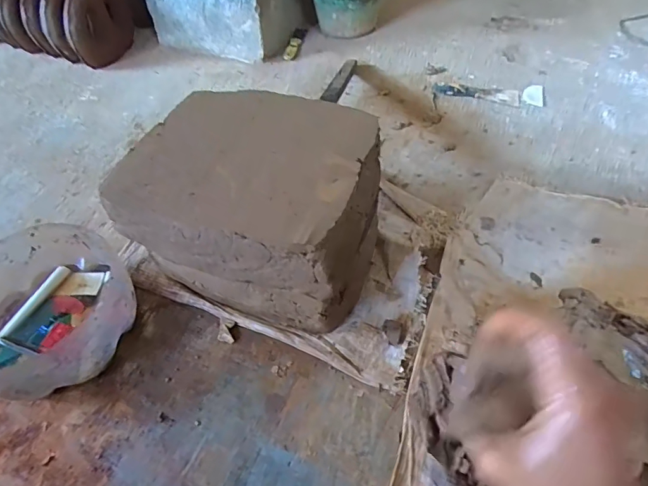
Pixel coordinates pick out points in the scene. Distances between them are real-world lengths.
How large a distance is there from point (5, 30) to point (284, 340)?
1.172 m

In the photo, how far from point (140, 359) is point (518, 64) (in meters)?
1.074

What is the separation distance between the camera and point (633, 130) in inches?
36.02

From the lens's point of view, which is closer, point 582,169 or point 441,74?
point 582,169

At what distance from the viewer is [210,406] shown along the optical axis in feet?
1.923

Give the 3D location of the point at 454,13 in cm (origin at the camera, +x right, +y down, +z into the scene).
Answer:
(39.0, -68.8, 132.1)

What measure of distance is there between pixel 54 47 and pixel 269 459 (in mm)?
1139

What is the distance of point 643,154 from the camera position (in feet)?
2.853

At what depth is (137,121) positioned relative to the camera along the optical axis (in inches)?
39.18

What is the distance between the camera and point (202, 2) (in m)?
1.078

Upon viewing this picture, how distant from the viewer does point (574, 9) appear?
1.300m

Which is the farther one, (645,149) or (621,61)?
(621,61)

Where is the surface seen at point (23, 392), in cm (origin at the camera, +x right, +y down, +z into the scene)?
(-38.3, 19.0, 53.6)

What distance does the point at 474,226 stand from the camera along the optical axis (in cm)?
76.2

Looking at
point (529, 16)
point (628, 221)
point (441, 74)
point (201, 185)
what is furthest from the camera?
point (529, 16)

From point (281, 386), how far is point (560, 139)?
2.439 ft

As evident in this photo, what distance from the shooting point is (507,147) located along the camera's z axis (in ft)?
2.937

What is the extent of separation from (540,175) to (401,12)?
794 millimetres

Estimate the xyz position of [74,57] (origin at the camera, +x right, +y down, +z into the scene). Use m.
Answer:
(-0.656, -0.486, 1.109)

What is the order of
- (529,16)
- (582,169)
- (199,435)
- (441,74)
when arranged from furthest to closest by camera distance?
(529,16) → (441,74) → (582,169) → (199,435)

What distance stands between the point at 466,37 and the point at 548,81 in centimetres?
28.5

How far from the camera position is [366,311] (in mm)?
671

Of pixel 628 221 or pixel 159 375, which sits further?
pixel 628 221
